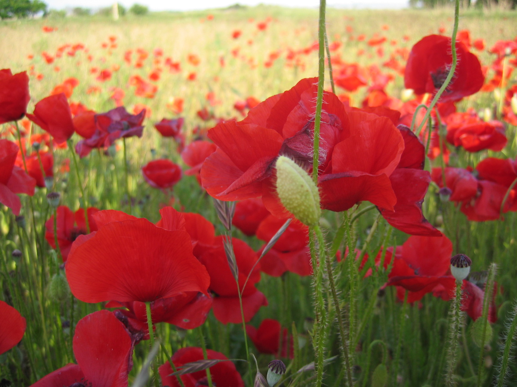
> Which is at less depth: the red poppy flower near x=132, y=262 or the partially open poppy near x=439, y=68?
The red poppy flower.
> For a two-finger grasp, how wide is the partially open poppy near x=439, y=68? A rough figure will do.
Approx. 5 centimetres.
